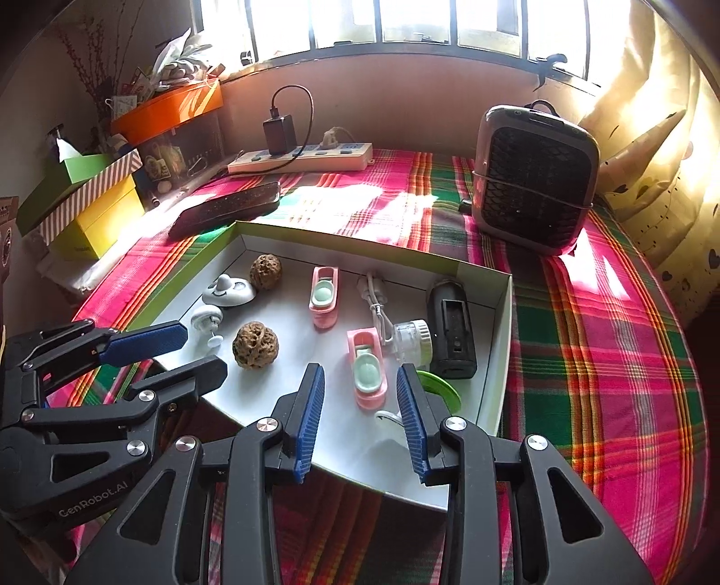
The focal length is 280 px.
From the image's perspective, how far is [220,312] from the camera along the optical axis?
18.6 centimetres

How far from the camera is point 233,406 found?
15.4 cm

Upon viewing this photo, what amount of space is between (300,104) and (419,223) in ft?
1.411

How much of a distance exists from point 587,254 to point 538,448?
0.928ft

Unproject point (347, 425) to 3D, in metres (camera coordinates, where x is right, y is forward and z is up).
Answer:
(-0.006, 0.143, -0.068)

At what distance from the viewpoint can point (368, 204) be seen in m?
0.304

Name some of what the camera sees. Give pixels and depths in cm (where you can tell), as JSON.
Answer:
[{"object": "orange tray", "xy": [171, 108], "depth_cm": 33.8}, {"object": "small clear bottle", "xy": [412, 340]}, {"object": "green lid", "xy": [443, 389]}]

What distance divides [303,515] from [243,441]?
0.264ft

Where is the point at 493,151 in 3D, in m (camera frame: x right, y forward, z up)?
(0.116, 0.191, 0.129)

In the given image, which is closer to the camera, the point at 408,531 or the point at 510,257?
the point at 408,531

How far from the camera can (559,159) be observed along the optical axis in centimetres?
15.9

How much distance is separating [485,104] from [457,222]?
327 millimetres

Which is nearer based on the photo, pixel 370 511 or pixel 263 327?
pixel 370 511

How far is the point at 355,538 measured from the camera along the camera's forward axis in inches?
3.99

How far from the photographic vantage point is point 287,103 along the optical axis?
0.468 metres

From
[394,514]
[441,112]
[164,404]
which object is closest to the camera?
[164,404]

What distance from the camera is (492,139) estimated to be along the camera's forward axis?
185 millimetres

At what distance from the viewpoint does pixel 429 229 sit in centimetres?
26.3
